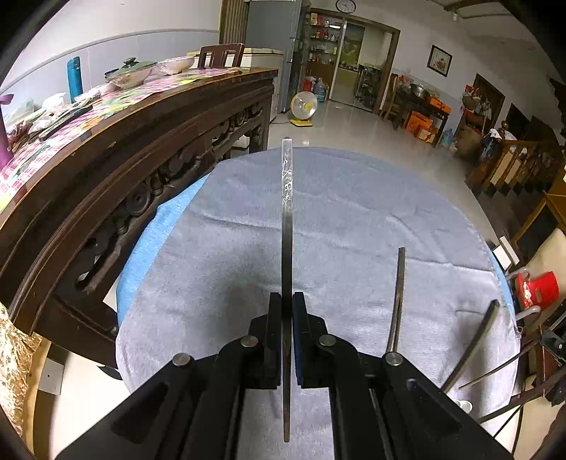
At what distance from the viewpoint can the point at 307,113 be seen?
7.072 ft

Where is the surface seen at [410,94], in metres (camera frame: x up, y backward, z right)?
(2.496, -2.536, 2.166)

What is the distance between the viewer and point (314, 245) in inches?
13.75

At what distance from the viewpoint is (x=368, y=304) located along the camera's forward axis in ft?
0.953

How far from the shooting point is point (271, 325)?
89 mm

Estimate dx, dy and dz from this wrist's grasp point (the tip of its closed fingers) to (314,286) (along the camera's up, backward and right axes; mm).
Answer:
(-27, -171, 46)

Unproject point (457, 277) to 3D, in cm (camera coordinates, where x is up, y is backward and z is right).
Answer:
(-7.3, -33.8, 36.7)

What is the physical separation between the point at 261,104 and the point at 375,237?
0.608m

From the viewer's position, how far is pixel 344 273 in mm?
321

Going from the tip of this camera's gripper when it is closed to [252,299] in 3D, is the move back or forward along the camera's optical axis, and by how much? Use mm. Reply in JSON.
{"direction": "forward", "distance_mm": 146}

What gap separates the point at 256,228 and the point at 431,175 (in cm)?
261.9

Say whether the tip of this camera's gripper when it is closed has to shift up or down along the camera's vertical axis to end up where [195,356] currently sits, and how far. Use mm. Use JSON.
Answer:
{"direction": "down", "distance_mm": 100}

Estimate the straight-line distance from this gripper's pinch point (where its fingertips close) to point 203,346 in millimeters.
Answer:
162

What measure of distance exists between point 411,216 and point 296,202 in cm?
27.4

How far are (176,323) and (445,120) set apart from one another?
4.327 m

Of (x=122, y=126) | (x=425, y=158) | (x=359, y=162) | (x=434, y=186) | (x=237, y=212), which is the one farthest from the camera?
(x=425, y=158)

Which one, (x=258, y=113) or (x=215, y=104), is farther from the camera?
(x=258, y=113)

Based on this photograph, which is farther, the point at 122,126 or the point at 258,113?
the point at 258,113

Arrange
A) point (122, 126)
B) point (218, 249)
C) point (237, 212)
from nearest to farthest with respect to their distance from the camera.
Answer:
point (122, 126)
point (218, 249)
point (237, 212)

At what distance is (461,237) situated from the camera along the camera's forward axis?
425 mm

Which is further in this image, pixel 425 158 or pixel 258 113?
pixel 425 158

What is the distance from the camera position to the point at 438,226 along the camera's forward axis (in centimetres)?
43.4

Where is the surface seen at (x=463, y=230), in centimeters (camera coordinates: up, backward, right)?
(3.5, -44.8, 50.9)

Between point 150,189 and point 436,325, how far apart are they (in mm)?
538

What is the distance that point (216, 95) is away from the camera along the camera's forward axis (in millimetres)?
372

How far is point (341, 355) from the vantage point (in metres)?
0.069

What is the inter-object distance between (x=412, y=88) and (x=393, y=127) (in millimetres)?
864
